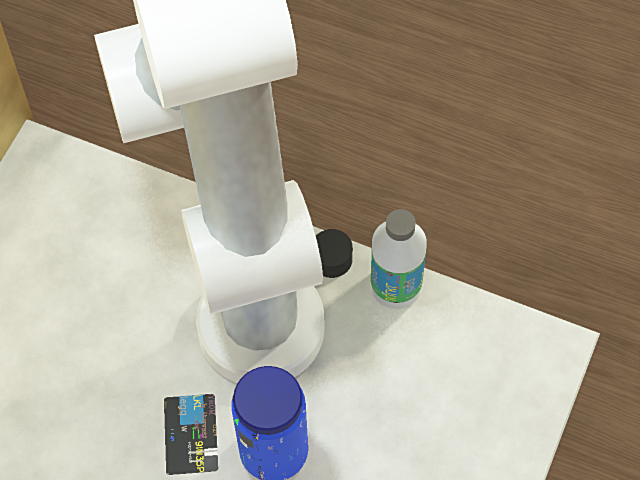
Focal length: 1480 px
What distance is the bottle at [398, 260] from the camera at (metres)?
I'd estimate 1.5 m.
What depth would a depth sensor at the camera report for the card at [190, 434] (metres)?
About 1.6 m from the camera.
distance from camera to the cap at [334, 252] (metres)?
Close to 1.6 m.
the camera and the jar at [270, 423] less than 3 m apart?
yes
